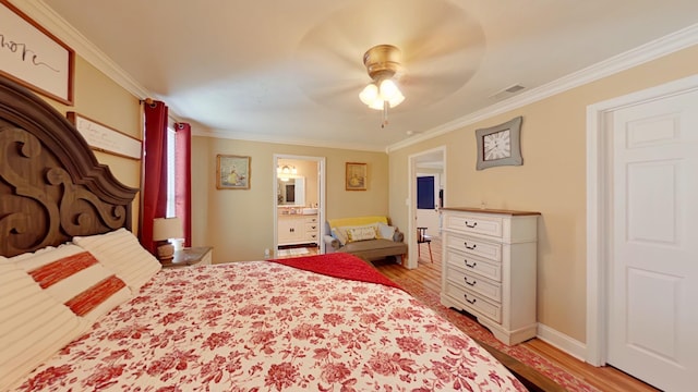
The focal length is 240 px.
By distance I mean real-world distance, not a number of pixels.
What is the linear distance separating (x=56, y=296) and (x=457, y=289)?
298 cm

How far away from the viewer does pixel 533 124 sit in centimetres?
227

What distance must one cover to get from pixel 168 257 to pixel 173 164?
1357 millimetres

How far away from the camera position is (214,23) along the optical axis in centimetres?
136

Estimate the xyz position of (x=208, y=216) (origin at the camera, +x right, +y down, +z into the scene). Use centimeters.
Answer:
(-217, 31, 367)

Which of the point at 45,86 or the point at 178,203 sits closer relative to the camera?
the point at 45,86

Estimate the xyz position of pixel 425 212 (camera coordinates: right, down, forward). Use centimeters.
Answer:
(232, 51, 715)

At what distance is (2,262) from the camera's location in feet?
2.88

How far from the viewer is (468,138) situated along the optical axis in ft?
9.77

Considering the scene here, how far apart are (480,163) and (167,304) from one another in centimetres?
309

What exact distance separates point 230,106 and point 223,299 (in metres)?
2.12

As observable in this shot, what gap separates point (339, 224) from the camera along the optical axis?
4395 millimetres

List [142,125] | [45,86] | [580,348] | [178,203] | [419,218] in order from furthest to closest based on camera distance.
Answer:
[419,218] → [178,203] → [142,125] → [580,348] → [45,86]

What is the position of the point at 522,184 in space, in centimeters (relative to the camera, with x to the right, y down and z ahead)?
(174, -11, 236)

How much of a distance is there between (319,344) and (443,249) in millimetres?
2297

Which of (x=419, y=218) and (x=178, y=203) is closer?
(x=178, y=203)

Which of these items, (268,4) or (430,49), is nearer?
(268,4)

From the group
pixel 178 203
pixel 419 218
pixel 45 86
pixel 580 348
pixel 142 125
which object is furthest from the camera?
pixel 419 218

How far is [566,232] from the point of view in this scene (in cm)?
203

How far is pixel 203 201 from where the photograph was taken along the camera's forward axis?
362cm

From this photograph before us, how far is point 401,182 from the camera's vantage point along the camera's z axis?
4453mm

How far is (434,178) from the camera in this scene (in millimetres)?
7059

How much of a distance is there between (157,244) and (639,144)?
4018mm
